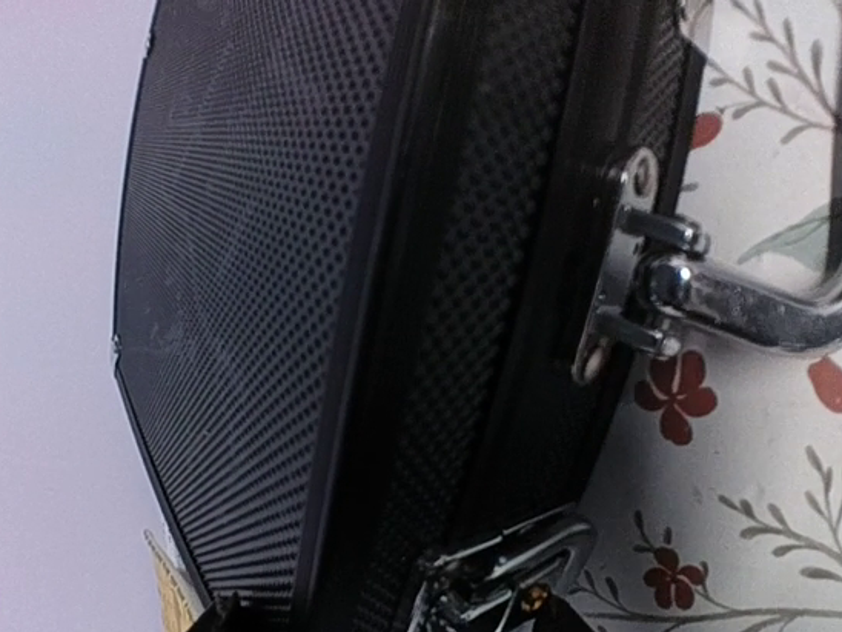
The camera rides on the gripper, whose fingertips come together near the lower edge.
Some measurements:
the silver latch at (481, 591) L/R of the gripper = right
